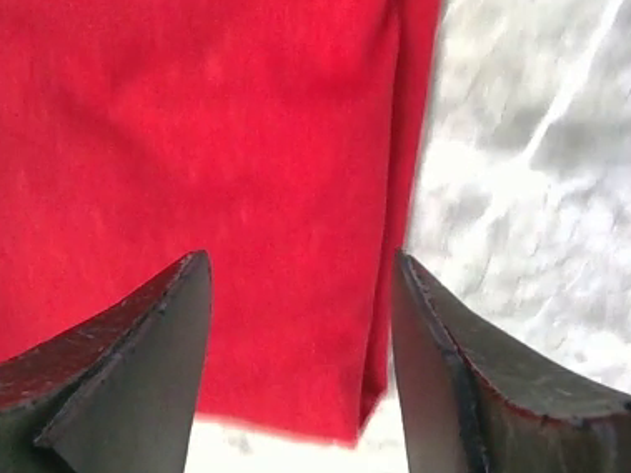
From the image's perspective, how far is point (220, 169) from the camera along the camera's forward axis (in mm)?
219

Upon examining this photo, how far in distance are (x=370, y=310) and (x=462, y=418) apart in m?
0.15

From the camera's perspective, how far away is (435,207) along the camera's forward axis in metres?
0.23

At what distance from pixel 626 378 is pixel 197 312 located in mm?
175

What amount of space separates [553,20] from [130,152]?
5.69 inches

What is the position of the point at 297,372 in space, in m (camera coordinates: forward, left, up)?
(0.237, 0.007, -0.048)

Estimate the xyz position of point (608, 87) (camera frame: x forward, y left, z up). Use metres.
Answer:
(0.203, -0.093, 0.047)

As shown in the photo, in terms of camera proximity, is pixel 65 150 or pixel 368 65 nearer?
pixel 368 65

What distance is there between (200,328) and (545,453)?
0.328 ft

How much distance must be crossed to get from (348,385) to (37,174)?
13.3 centimetres

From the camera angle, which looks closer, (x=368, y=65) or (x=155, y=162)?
(x=368, y=65)

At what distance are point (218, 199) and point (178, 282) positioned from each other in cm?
10.0

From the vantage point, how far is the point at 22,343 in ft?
0.83

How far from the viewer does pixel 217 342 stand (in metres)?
0.24

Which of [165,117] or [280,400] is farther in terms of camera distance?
[280,400]

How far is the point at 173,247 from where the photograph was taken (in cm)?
22.7

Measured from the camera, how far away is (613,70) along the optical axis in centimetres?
20.1

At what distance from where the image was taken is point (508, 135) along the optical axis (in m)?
0.21

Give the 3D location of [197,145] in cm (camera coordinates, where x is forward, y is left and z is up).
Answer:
(21.8, 4.0, 3.0)

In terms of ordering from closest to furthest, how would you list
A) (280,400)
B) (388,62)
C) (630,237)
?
(388,62)
(630,237)
(280,400)

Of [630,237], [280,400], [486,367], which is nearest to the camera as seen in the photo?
[486,367]

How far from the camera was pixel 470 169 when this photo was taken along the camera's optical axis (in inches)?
8.72

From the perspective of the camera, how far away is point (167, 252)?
0.747 feet
